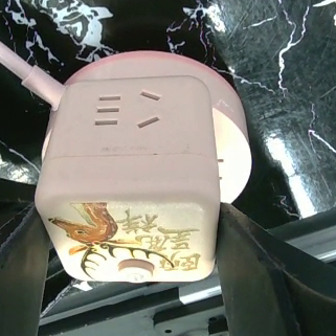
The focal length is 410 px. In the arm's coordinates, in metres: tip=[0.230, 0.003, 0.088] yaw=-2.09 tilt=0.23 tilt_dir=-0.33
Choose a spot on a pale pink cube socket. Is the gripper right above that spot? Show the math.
Pale pink cube socket: at (128, 166)
Going straight down, the gripper lands at: (132, 211)
Error right in the image ≈ -0.001 m
Error up in the image ≈ 0.030 m
Image right, in the arm's axes = (cos(yaw), sin(yaw)) = (cos(-2.09), sin(-2.09)) = (-0.496, -0.868)
Image up, in the arm's axes = (-sin(yaw), cos(yaw)) = (0.868, -0.496)
Move = error right * image right + error up * image up = -0.001 * (-0.496, -0.868) + 0.030 * (0.868, -0.496) = (0.027, -0.014) m
Target = tip + move = (0.230, 0.003) + (0.027, -0.014) = (0.257, -0.011) m
Length of the move = sqrt(0.027^2 + (-0.014)^2) = 0.030 m
Lined up (within 0.02 m)? 0.030 >= 0.02, so no
